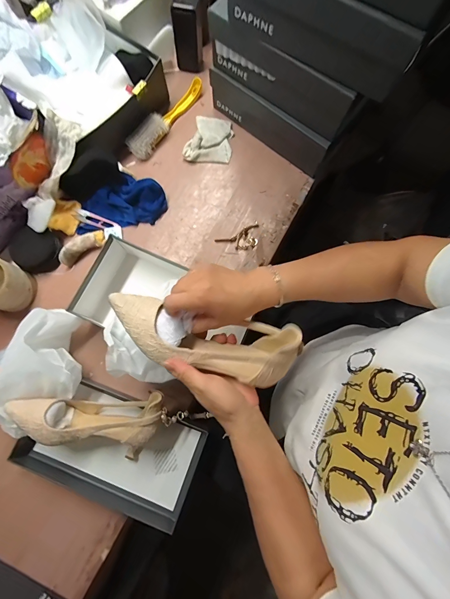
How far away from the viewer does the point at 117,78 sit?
2.066ft

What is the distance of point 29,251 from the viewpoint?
22.55 inches

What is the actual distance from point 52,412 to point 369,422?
1.533ft

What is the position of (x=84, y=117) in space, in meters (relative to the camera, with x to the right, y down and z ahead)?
(-0.301, -0.392, 0.616)

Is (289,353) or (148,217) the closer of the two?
(289,353)

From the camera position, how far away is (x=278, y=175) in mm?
634

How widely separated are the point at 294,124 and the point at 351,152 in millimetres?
515

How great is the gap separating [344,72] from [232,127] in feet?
0.927

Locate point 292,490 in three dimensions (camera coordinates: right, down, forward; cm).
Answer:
(7.7, 22.0, 33.1)

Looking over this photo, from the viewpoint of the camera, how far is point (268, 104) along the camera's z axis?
0.556 m

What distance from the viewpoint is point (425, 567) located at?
17.8 centimetres

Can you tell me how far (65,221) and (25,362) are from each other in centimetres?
30.0

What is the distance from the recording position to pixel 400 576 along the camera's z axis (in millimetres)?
186

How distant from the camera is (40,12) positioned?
2.014 feet

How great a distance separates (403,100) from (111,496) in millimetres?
1133

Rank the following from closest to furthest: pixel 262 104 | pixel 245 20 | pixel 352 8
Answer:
pixel 352 8, pixel 245 20, pixel 262 104

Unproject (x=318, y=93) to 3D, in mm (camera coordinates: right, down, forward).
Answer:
(157, -345, 480)

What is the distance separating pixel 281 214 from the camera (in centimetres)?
60.4

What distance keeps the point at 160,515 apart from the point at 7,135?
0.681 metres

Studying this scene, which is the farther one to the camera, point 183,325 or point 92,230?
point 92,230

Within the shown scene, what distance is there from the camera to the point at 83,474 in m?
0.508

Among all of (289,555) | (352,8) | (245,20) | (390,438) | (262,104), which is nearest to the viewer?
(390,438)

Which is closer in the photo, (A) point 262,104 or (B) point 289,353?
(B) point 289,353
